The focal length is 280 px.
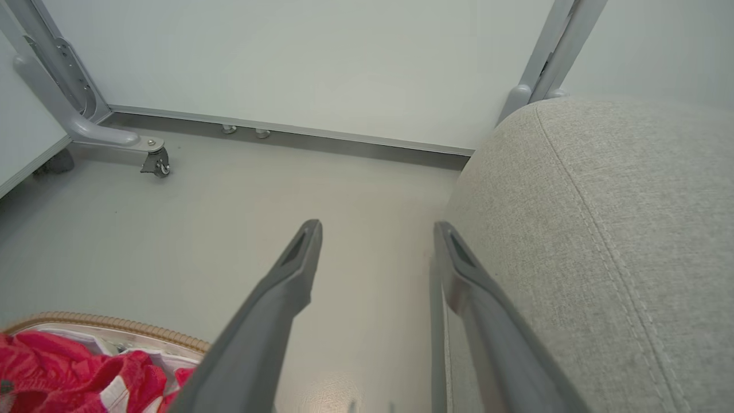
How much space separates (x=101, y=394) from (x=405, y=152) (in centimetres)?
67.9

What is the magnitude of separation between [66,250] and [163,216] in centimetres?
17.3

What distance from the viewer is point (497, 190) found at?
0.875ft

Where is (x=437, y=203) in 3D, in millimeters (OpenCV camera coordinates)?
(159, -3, 626)

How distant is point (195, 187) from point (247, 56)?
0.300 metres

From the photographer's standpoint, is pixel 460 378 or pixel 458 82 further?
pixel 458 82

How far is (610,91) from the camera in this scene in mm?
510

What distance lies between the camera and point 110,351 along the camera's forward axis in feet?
0.974

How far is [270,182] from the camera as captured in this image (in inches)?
25.26

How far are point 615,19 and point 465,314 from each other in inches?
23.97

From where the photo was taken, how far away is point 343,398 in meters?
0.379

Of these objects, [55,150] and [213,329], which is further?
[55,150]

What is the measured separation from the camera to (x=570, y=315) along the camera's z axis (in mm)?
163

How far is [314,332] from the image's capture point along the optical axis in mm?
435

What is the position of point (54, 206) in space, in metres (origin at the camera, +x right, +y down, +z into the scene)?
(-0.663, 0.004, 0.568)

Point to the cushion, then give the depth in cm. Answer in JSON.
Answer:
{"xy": [601, 229], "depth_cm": 17.7}

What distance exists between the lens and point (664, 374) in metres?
0.122

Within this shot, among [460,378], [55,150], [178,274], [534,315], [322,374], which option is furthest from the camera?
[55,150]
